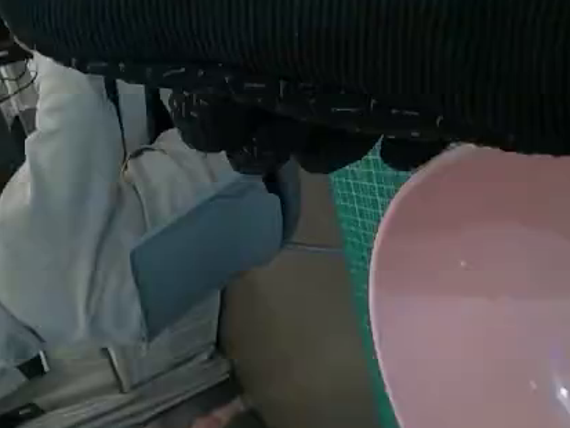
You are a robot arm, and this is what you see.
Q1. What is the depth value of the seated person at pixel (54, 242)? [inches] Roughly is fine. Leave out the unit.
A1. 34

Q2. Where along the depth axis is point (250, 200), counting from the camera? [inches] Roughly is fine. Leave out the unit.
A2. 41

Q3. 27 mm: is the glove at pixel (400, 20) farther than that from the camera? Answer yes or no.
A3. Yes.

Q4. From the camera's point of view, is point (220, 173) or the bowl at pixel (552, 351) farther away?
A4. point (220, 173)

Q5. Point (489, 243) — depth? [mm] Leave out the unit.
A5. 204

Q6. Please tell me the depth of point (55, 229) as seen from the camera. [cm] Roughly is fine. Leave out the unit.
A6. 87

